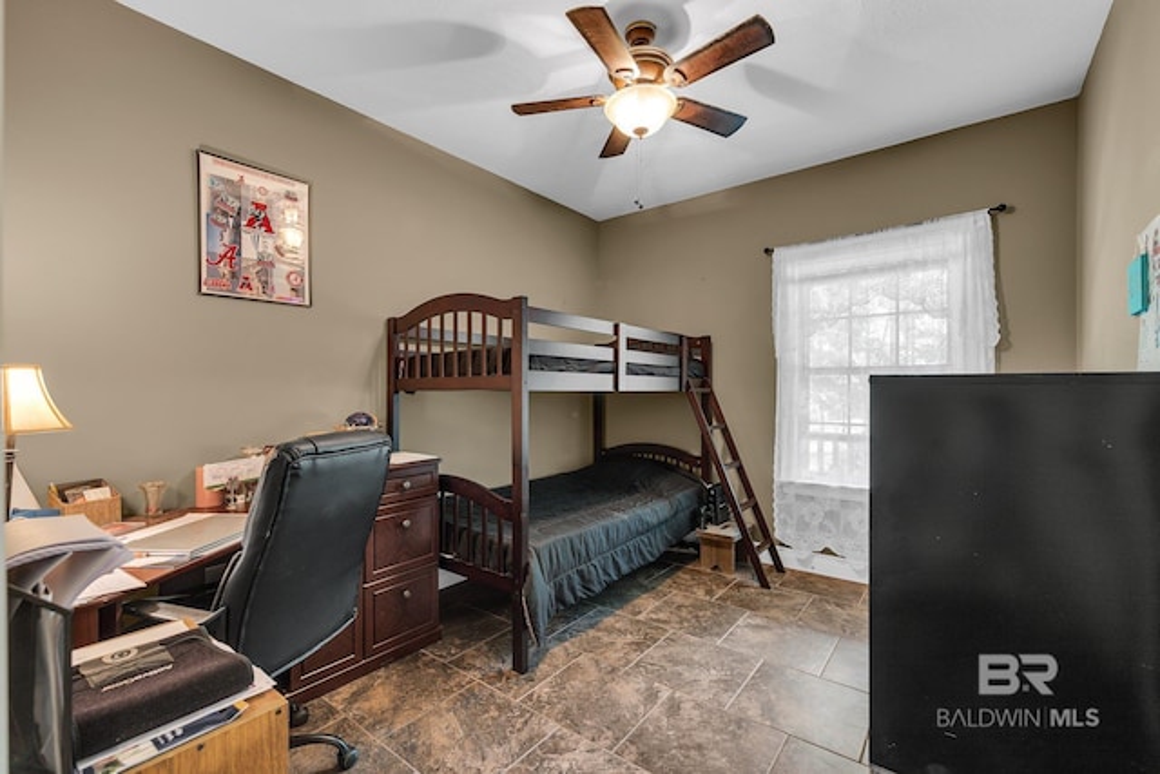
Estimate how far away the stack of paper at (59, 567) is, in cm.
78.0
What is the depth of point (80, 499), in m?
1.943
